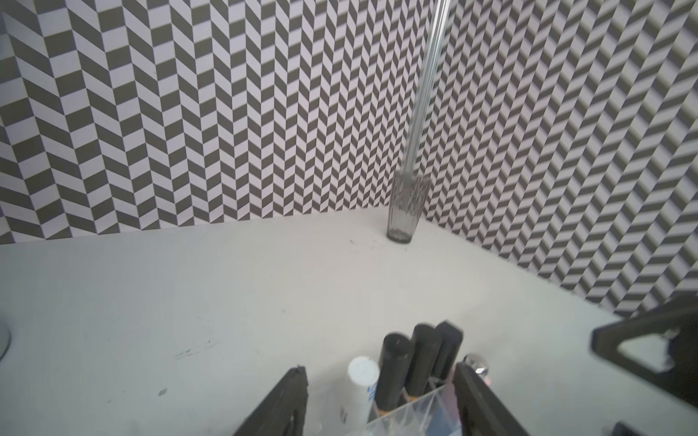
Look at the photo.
The lateral and vertical move bringing the gripper in line with the white lipstick at 361,380 is 1 centimeter left and 4 centimeters down.
As far as I can tell, the white lipstick at 361,380 is 14 centimeters from the camera.
